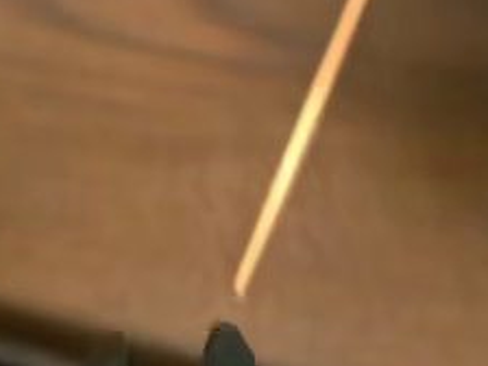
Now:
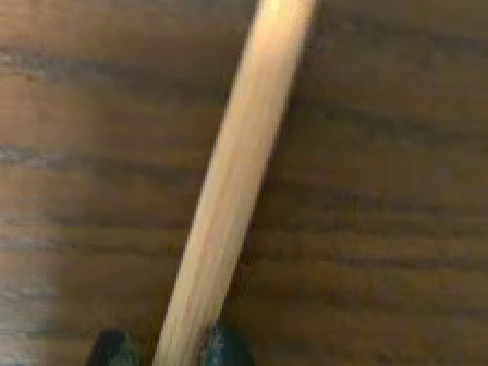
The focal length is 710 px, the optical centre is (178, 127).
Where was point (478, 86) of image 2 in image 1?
[396, 81]
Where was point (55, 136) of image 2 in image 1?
[237, 91]
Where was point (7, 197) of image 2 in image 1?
[217, 112]
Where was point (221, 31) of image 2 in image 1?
[302, 58]
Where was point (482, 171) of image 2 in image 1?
[395, 111]
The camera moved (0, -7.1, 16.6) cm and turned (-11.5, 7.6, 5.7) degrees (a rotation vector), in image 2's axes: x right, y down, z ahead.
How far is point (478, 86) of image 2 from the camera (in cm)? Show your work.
In image 1: (396, 81)
Lens distortion: small
With the camera's turn undone = (396, 81) rotated by (11.5, -7.6, -5.7) degrees = (289, -79)
Parallax in x = 289 - 478 = -189 px
Pixels from centre = 289 - 178 = 111 px
Depth = (focal length × move right - pixels from centre × move ahead) / parallax = (710 × 0 - 111 × 16.6) / (-189) = (0 - 1842.6) / (-189) = -1842.6 / (-189) = 9.7 cm
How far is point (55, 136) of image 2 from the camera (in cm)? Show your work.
In image 1: (237, 91)
Lens distortion: small
With the camera's turn undone = (237, 91) rotated by (11.5, -7.6, -5.7) degrees = (132, -56)
Parallax in y = -56 - 136 = -192 px
Pixels from centre = -56 - 127 = -183 px
Depth = (focal length × move down - pixels from centre × move ahead) / parallax = (710 × (-7.1) - (-183) × 16.6) / (-192) = (-5041 - (-3037.8)) / (-192) = -2003.2 / (-192) = 10.4 cm
